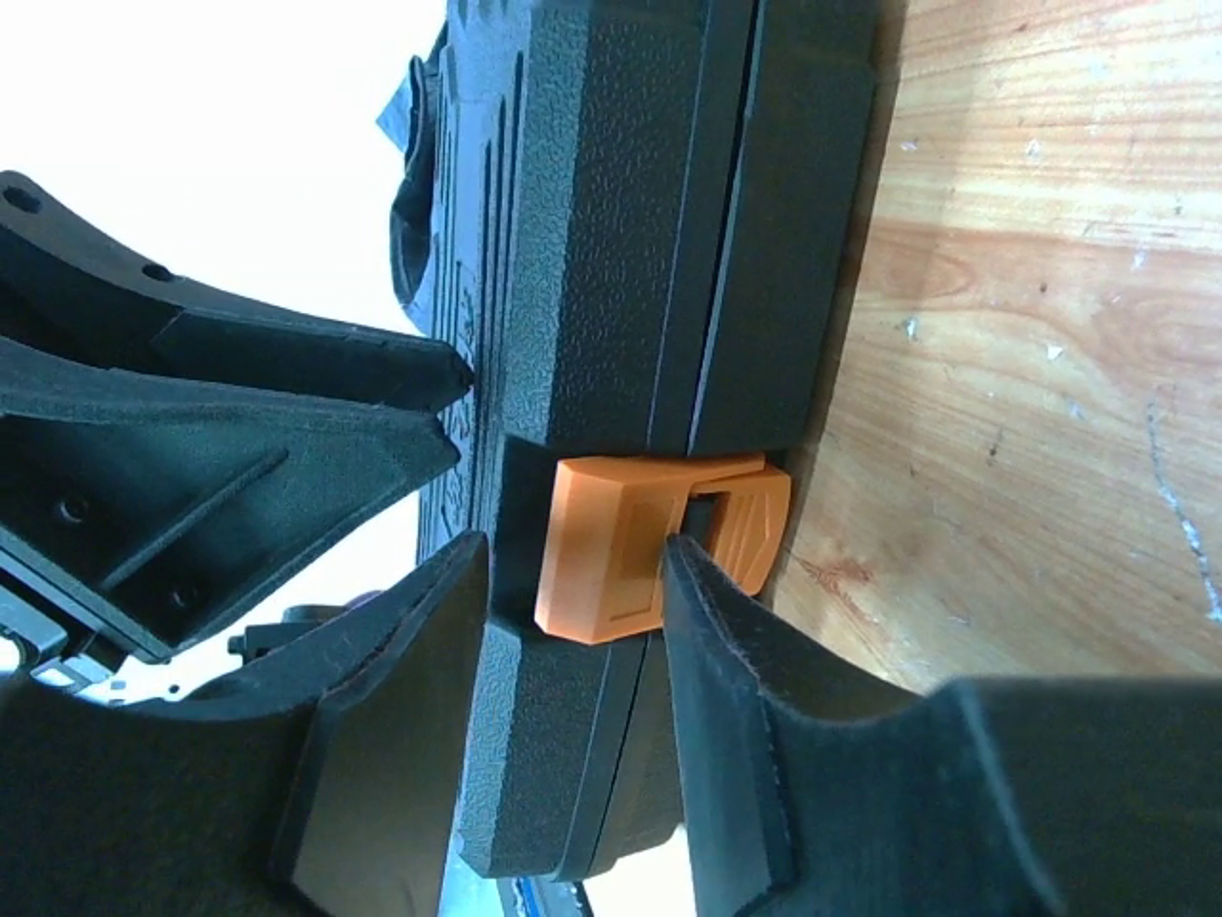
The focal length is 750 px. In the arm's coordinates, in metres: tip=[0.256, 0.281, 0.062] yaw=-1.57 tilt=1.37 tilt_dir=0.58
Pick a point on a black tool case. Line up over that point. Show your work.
Black tool case: at (646, 157)
Going straight down, the gripper lands at: (573, 551)
Offset right in the image ≈ 0.035 m
Offset up in the image ≈ 0.066 m
Image right, in the arm's axes = (cos(yaw), sin(yaw)) = (cos(-1.57), sin(-1.57)) = (0.001, -1.000)
Image up, in the arm's axes = (-sin(yaw), cos(yaw)) = (1.000, 0.001)
Move = offset right * image right + offset up * image up = 0.035 * (0.001, -1.000) + 0.066 * (1.000, 0.001) = (0.066, -0.035) m
Target = tip + move = (0.256, 0.281) + (0.066, -0.035) = (0.322, 0.246) m
Length of the move = sqrt(0.066^2 + (-0.035)^2) = 0.075 m
Lined up before the move (within 0.02 m)? 0.075 >= 0.02, so no
